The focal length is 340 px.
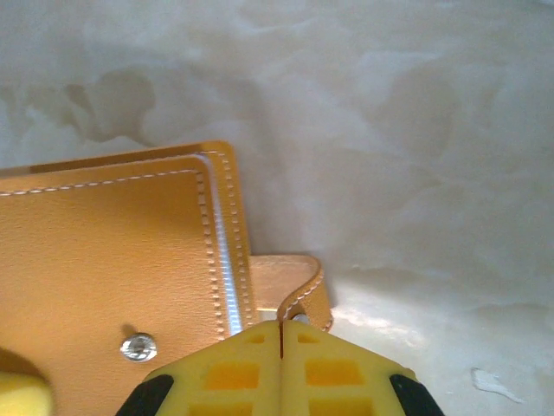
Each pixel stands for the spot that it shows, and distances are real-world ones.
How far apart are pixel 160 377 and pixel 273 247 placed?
0.062 metres

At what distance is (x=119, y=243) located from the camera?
8.7 centimetres

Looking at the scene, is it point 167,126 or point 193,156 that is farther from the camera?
point 167,126

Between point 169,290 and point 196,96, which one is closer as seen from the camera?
point 169,290

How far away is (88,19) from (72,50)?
13mm

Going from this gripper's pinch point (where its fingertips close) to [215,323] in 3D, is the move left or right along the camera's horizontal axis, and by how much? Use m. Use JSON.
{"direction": "left", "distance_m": 0.018}

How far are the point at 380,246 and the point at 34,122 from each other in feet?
0.471

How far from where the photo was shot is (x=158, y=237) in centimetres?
8.9

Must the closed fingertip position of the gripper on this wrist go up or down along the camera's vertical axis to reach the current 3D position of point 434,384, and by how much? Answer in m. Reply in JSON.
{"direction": "down", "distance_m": 0.023}

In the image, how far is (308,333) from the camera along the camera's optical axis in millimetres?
82

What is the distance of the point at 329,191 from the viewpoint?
0.358 feet

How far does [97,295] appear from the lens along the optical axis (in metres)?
0.089

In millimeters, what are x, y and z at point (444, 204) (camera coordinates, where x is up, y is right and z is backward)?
(2, 49, -100)

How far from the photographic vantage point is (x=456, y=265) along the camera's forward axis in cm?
10.3

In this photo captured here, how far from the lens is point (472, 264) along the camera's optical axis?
102mm

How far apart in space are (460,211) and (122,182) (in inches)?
3.69

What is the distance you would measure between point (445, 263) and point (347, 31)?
7.5 centimetres

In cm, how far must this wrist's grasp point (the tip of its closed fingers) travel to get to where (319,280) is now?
2.7

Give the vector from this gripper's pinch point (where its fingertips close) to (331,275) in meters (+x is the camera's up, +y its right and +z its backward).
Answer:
(0.014, 0.018, -0.022)

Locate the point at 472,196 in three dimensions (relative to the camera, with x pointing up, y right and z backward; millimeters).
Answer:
(4, 56, -98)

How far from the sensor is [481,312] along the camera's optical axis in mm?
104

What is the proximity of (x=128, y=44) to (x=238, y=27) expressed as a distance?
4.2 cm

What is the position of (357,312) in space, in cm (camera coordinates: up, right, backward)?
(-3.4, 2.8, -11.6)

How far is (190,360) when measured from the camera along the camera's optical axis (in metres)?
0.069
